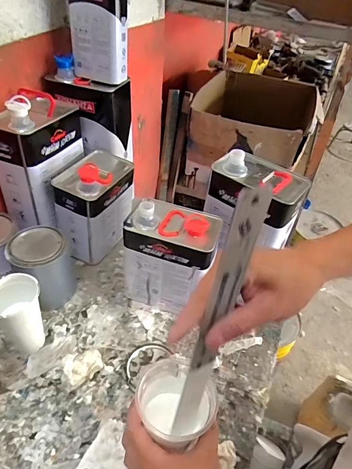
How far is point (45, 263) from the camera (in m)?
0.636
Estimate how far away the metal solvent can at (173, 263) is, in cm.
69.7
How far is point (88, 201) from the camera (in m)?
0.731
